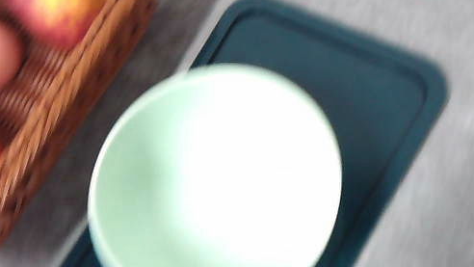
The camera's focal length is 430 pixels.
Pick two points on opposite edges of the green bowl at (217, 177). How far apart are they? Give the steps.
Real size: about 13.2 cm
Edge pixels: (89, 199), (340, 185)
Apparent size = sqrt((340 - 89)^2 + (199 - 185)^2) = 251 px
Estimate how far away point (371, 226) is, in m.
0.262
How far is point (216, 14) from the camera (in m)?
0.317
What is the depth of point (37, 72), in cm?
32.0
